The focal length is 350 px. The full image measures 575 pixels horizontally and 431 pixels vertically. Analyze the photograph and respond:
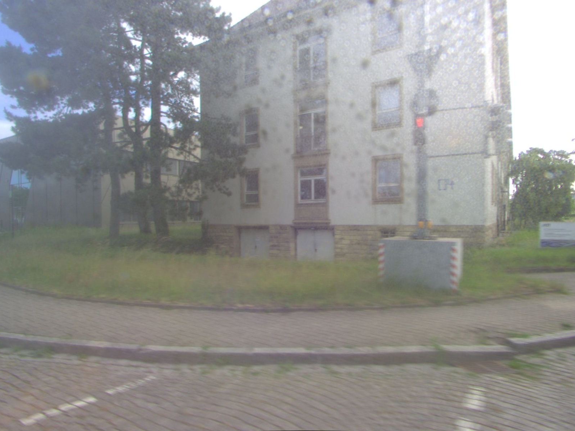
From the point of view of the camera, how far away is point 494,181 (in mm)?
19274

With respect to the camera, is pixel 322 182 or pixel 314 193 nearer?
pixel 314 193

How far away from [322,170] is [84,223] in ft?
73.1

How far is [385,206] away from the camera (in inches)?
661

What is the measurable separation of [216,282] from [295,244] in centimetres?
1320

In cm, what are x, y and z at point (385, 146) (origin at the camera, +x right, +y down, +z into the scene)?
(470, -317, 1677)

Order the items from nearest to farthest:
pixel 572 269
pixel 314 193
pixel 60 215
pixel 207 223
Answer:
pixel 572 269, pixel 314 193, pixel 207 223, pixel 60 215

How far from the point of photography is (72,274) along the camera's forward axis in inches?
310

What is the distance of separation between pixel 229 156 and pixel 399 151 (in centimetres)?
879

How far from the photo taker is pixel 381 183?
1952 cm

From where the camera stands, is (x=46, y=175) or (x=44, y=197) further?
(x=44, y=197)

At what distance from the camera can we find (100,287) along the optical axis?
696 cm

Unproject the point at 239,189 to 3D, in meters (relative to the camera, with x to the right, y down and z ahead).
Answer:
(-2.95, -1.52, 21.88)

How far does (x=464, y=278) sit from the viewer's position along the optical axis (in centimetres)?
664

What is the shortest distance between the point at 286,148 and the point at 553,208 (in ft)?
78.3

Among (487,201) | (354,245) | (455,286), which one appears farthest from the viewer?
(354,245)

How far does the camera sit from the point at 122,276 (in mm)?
7171

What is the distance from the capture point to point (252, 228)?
856 inches

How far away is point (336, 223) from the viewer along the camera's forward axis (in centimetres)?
1821

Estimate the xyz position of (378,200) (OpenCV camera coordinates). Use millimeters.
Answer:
(4410, -676, 16900)

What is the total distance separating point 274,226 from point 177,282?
13.5 meters

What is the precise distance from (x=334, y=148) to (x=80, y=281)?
1347 cm

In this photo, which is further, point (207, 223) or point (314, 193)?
point (207, 223)
